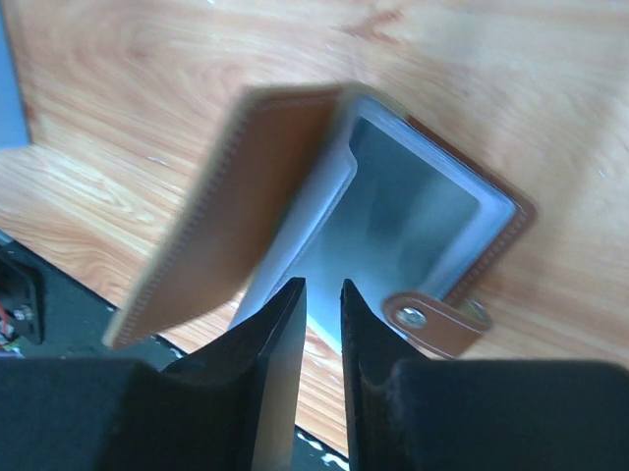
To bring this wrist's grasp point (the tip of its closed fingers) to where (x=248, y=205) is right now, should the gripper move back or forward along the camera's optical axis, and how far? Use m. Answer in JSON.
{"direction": "back", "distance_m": 0.024}

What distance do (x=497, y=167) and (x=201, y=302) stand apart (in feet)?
0.372

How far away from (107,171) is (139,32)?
3.48 inches

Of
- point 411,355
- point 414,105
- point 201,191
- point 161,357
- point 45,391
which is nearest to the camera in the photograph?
point 45,391

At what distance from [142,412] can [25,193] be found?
0.366m

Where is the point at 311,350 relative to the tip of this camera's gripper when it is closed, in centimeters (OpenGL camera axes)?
(-0.4, -4.0, -6.4)

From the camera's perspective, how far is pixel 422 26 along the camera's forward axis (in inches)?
5.70

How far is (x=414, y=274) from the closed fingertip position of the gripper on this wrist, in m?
0.039

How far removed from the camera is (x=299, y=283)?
0.139 metres

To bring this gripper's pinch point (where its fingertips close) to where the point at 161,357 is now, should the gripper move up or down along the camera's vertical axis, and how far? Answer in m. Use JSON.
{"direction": "down", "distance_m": 0.064}

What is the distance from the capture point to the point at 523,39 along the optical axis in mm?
129

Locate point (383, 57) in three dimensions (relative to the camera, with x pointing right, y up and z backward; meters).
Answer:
(0.026, 0.066, -0.155)

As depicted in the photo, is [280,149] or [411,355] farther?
[280,149]

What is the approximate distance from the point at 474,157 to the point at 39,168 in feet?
0.996

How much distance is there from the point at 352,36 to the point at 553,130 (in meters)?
0.080

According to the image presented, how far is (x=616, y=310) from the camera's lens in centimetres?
13.4

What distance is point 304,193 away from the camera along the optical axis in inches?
5.63

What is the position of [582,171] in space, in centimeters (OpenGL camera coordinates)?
(8.6, 2.1, -12.9)

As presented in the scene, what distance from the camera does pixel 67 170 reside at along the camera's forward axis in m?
0.293

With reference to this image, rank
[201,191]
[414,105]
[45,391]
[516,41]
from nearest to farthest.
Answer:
1. [45,391]
2. [201,191]
3. [516,41]
4. [414,105]

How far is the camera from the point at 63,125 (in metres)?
0.281

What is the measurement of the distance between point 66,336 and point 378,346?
1.152ft

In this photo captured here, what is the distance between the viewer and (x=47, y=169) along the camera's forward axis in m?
0.307

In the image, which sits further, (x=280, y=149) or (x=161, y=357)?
(x=161, y=357)

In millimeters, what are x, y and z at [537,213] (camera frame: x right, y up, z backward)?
(76, 8, -140)

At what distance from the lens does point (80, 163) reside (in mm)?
283

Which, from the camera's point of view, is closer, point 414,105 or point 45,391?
point 45,391
